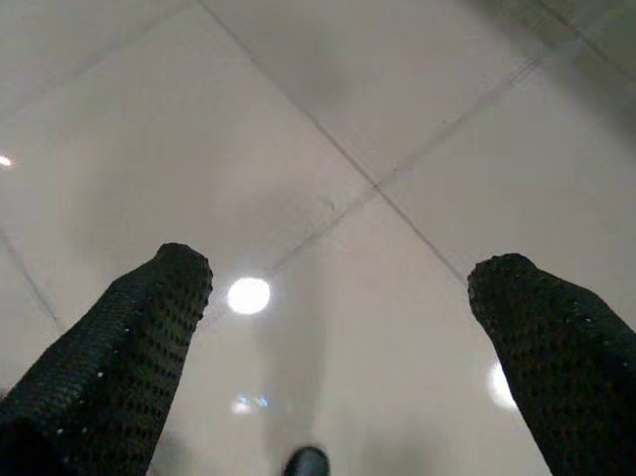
How far is the surface at (311, 179) to the surface at (559, 53)? No need to be exact. Spell it out.
Sixty centimetres

What's the z-distance of the surface at (348, 263) from the camera? No need to be exact. Spell it out.
Sixty-seven centimetres

please estimate depth for the surface at (559, 53)
No need to be exact. Spell it out.
Eighty-five centimetres

In this picture, how far from the camera is the surface at (513, 15)? No need to be exact. Spell it out.
Eighty-five centimetres

Pick the farther one: the surface at (603, 364) or the surface at (486, 279).
The surface at (486, 279)

At what distance from the camera does the surface at (311, 179) appear? No need to be exact. Spell it out.
Seventy-one centimetres

Can you tell how far the surface at (382, 286) is from the camera? No need to be exact. Spell it out.
Sixty-six centimetres

What's the distance between the surface at (348, 263) and the surface at (486, 279)? No need to be exact. Spell it out.
Fifty-seven centimetres

